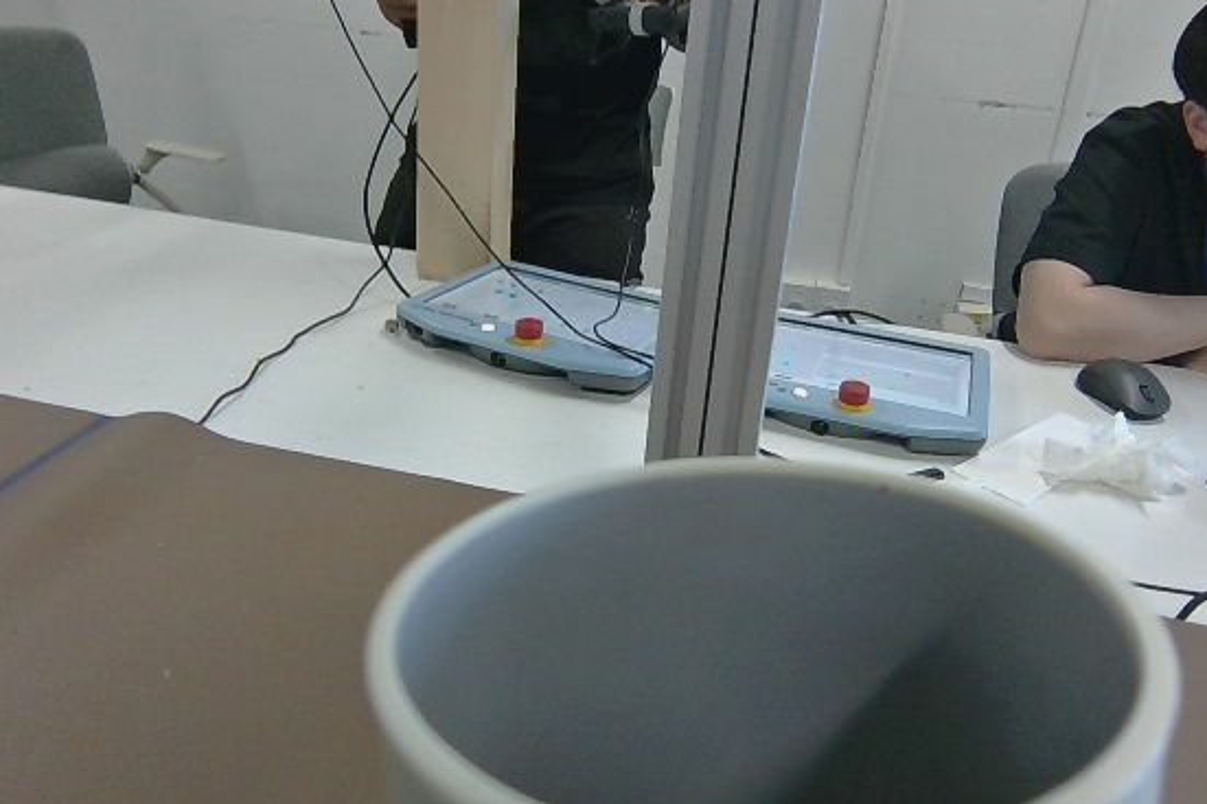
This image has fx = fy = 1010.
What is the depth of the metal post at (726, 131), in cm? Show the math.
Physical span ≈ 6.0 cm
Opposite edges: (679, 126), (803, 141)
Apparent span = √((803 - 679)² + (141 - 126)²) = 125 px
Depth = focal length × physical span / apparent span = 1010 × 6.0 / 125 = 48.5 cm
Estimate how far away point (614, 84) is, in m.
1.52
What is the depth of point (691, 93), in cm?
48.5
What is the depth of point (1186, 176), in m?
1.20
